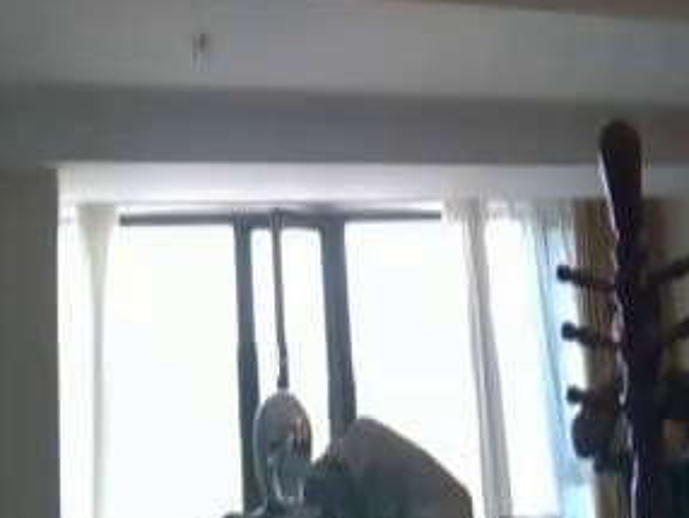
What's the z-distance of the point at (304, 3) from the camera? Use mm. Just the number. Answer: 2917
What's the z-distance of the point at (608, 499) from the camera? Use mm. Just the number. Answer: 4973
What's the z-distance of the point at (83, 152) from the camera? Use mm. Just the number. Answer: 3410
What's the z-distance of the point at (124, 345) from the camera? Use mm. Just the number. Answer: 4589
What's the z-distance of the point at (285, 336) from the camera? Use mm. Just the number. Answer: 4879
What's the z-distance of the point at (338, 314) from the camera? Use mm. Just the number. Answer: 5101
